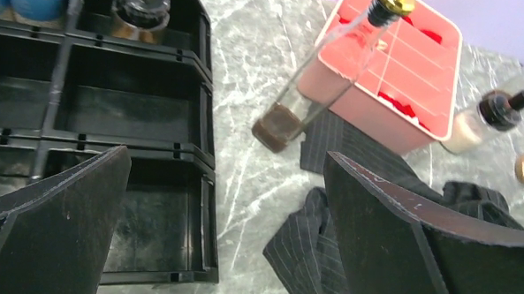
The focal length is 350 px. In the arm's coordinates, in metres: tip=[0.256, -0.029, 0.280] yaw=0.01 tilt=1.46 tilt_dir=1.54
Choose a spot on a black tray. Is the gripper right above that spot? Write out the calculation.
Black tray: pixel (163, 242)
Spot straight below the gripper: (149, 260)
Gap right in the image ~ 0.012 m
Gap up in the image ~ 0.019 m
Image right, in the arm's axes = (cos(yaw), sin(yaw)) = (cos(0.01), sin(0.01)) = (1.000, 0.010)
Image up, in the arm's axes = (-sin(yaw), cos(yaw)) = (-0.010, 1.000)
Move = gap right * image right + gap up * image up = 0.012 * (1.000, 0.010) + 0.019 * (-0.010, 1.000) = (0.012, 0.019) m
Goal = tip + move = (0.256, -0.029) + (0.012, 0.019) = (0.268, -0.010) m
Distance to move = sqrt(0.012**2 + 0.019**2) = 0.022 m
Lined up (within 0.02 m)? 0.022 >= 0.02, so no
